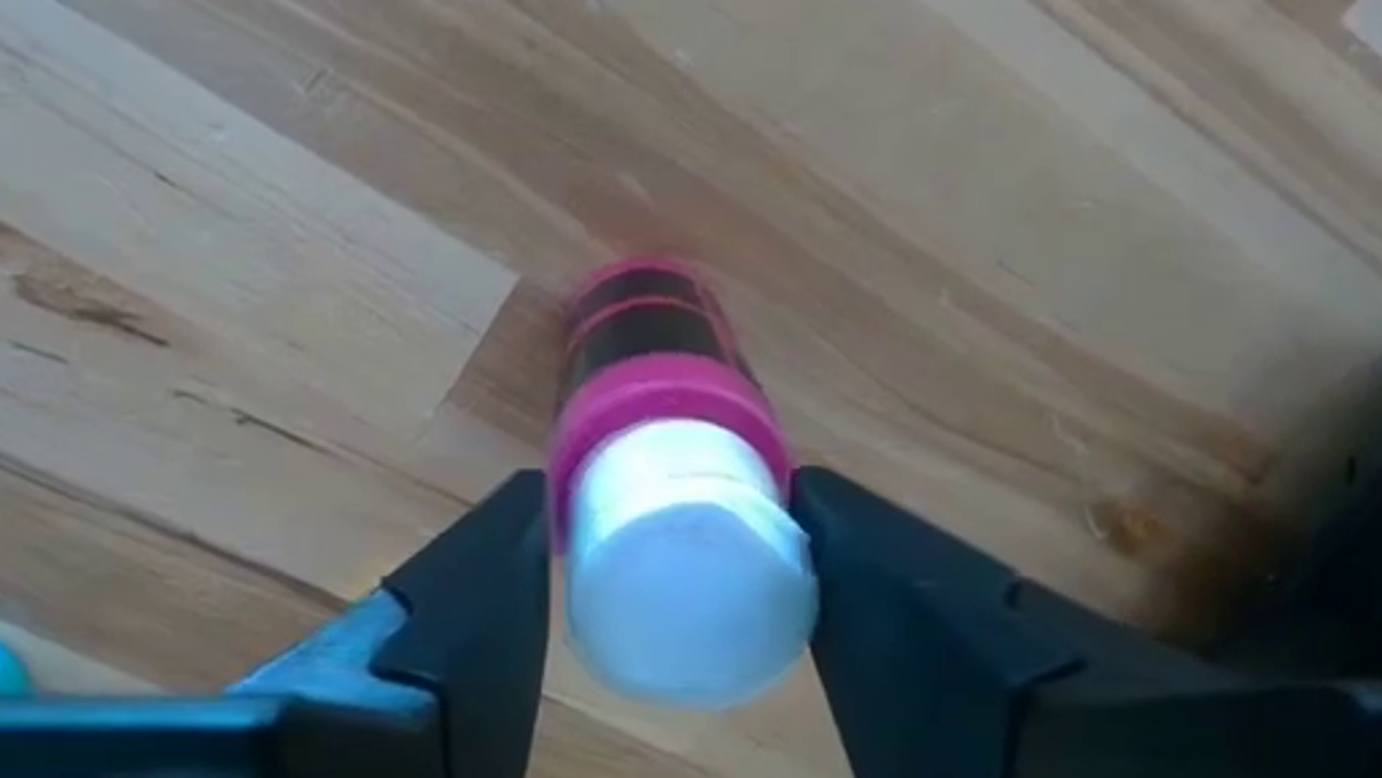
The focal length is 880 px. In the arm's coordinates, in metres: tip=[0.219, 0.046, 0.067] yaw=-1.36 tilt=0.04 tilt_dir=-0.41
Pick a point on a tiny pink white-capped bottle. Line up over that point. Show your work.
Tiny pink white-capped bottle: pixel (650, 448)
Going straight down, the gripper lands at: (686, 497)
Gap right in the image ~ -0.005 m
Gap up in the image ~ 0.010 m
Image right, in the arm's axes = (cos(yaw), sin(yaw)) = (cos(-1.36), sin(-1.36)) = (0.209, -0.978)
Image up, in the arm's axes = (-sin(yaw), cos(yaw)) = (0.978, 0.209)
Move = gap right * image right + gap up * image up = -0.005 * (0.209, -0.978) + 0.010 * (0.978, 0.209) = (0.009, 0.007) m
Goal = tip + move = (0.219, 0.046) + (0.009, 0.007) = (0.228, 0.053) m
Length of the move = sqrt(0.009**2 + 0.007**2) = 0.011 m
Lined up already (within 0.02 m)? 0.011 < 0.02, so yes
